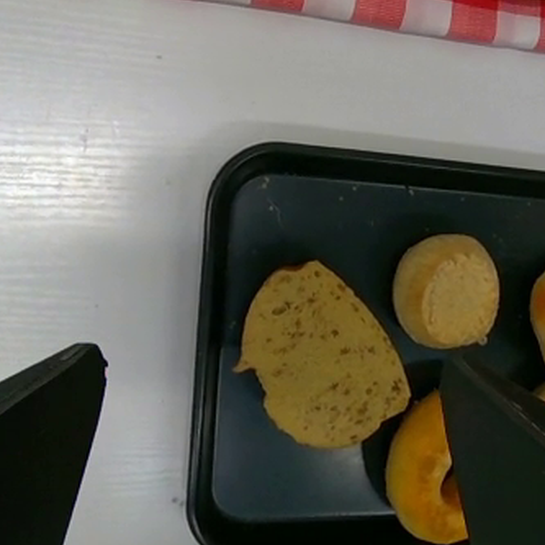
If a divider is placed between the flat brown slice at pixel (x=319, y=352) and the small round bun at pixel (x=445, y=292), on which side of it in the image does the small round bun at pixel (x=445, y=292) end up, right or left? Answer: right
To guide a person at the camera from the flat brown slice at pixel (x=319, y=352) to the small round bun at pixel (x=445, y=292), do I say go right or left? Answer: right
